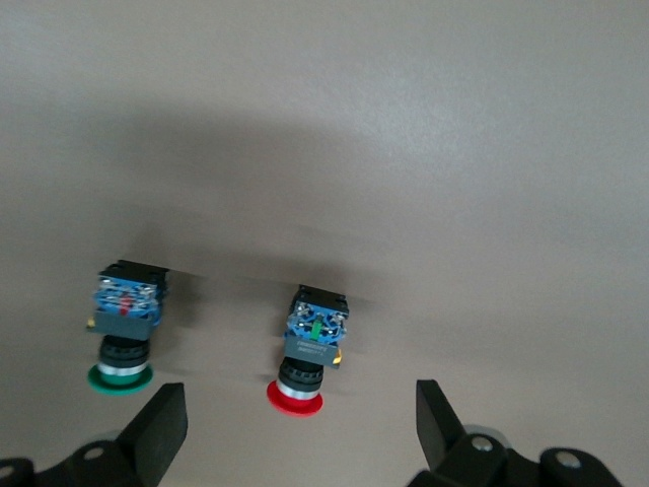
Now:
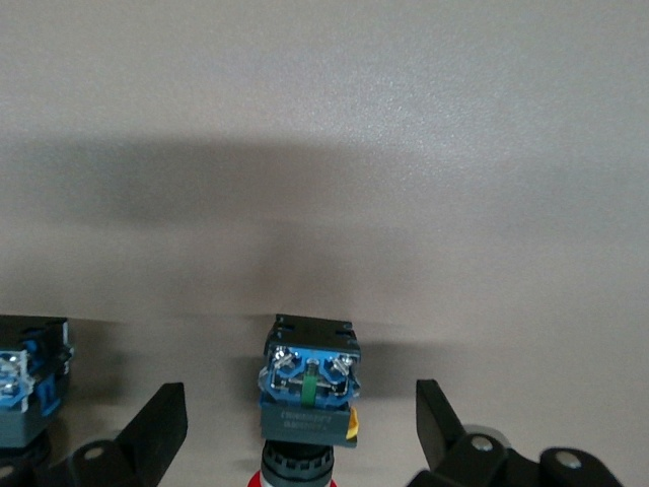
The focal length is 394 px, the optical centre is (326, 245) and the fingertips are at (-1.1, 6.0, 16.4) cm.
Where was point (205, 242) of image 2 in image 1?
[261, 234]
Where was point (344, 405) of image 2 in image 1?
[335, 342]
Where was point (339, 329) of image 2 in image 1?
[337, 298]
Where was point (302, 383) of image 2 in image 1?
[312, 326]
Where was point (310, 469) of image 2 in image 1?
[309, 378]
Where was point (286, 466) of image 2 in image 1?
[295, 374]
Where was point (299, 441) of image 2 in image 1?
[305, 360]
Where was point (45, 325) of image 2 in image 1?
[159, 271]
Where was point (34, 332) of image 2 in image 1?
[155, 274]
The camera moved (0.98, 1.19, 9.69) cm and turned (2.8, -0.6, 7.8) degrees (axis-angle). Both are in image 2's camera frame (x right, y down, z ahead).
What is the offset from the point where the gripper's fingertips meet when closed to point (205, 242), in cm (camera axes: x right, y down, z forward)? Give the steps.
In image 1: (261, 234)
Lens distortion: small
Without the rotation = (261, 234) rotated by (-2.8, 0.6, -7.8) degrees = (266, 262)
Disparity in x = 266 - 205 = 61 px
Pixels from centre = 266 - 326 = -60 px
Depth = (focal length * move right - pixels from centre * move ahead) / disparity = (394 * 0.98 - (-60) * 9.69) / 61 = (386.12 - (-581.4)) / 61 = 967.52 / 61 = 15.9 cm
Right of the camera = (x - centre x) * depth / focal length = (205 - 326) * 15.9 / 394 = -4.9 cm
Down from the camera = (y - centre y) * depth / focal length = (242 - 245) * 15.9 / 394 = -0.1 cm
From the fingertips = (right, down, depth) - fingertips = (-4.9, -0.1, 15.9) - (-1.1, 6.0, 16.4) = (-3.8, -6.1, -0.5) cm
Would closing now pinch that exact spot? no
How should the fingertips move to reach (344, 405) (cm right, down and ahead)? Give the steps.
In image 1: (335, 342)
Lens distortion: small
Without the rotation = (335, 342) rotated by (-2.8, 0.6, -7.8) degrees = (354, 360)
Disparity in y = 360 - 405 = -45 px
Pixels from centre = 360 - 245 = 115 px
Depth = (focal length * move down - pixels from centre * move ahead) / disparity = (394 * 1.19 - 115 * 9.69) / (-45) = (468.86 - 1114.35) / (-45) = -645.49 / (-45) = 14.3 cm
Right of the camera = (x - centre x) * depth / focal length = (344 - 326) * 14.3 / 394 = 0.7 cm
Down from the camera = (y - centre y) * depth / focal length = (405 - 245) * 14.3 / 394 = 5.8 cm
From the fingertips = (right, down, depth) - fingertips = (0.7, 5.8, 14.3) - (-1.1, 6.0, 16.4) = (1.8, -0.2, -2.1) cm
Would closing now pinch that exact spot? yes
